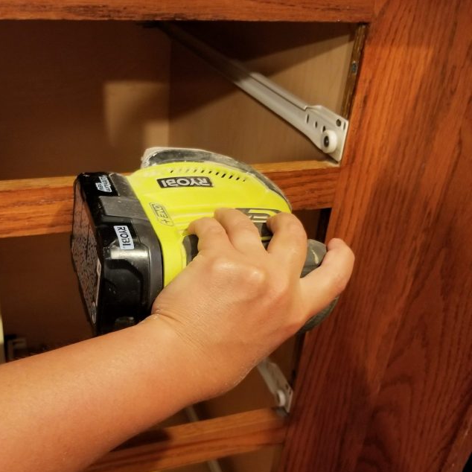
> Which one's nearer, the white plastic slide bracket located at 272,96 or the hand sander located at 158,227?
Pretty sure it's the hand sander.
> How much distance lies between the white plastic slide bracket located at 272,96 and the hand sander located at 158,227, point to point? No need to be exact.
It's about 32 centimetres.
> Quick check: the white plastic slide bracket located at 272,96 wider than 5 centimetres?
Nope.
